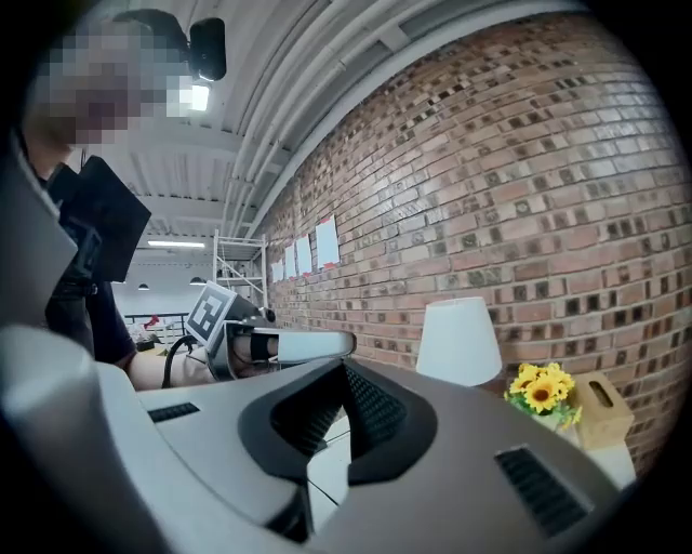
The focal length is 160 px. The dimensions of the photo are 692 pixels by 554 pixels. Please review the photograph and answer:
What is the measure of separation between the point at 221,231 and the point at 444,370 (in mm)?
3664

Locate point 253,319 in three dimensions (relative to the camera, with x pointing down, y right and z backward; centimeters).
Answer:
(5.2, -10.6, -17.1)

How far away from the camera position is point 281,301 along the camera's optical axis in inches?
60.86

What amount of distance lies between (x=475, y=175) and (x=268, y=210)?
2.17 meters

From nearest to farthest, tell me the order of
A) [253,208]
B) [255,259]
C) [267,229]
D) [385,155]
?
[385,155] < [267,229] < [255,259] < [253,208]

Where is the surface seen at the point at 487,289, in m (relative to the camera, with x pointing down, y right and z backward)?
(0.044, 0.433, -0.407)

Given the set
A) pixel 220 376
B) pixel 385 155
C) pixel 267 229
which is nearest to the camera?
pixel 220 376

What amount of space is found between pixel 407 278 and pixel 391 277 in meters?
0.07

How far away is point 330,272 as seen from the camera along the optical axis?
971 mm

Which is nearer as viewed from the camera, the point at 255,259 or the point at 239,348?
the point at 239,348

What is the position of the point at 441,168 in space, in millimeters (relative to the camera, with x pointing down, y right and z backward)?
(-396, 356, -490)

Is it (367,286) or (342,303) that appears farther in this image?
(342,303)

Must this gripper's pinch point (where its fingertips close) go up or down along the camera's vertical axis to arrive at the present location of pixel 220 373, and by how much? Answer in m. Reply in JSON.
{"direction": "down", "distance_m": 0.042}

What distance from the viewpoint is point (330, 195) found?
0.97 m

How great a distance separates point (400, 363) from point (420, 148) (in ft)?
2.96

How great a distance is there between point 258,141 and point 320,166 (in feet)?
3.31

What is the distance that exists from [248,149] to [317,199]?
105.7cm

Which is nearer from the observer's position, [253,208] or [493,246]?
[493,246]

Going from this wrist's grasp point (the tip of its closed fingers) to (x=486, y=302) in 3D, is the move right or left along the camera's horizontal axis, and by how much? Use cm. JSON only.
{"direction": "right", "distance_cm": 44.0}

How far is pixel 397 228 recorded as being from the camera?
2.107 feet

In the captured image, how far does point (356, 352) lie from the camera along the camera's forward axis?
80.8 cm

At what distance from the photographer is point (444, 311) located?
0.32 meters

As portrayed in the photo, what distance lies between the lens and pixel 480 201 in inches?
16.06

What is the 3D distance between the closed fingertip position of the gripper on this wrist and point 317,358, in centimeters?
4.1

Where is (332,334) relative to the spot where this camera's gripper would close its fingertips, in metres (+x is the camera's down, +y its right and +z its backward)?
(0.003, -0.005, -0.039)

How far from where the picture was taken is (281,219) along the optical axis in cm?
157.7

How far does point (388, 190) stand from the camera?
0.67 metres
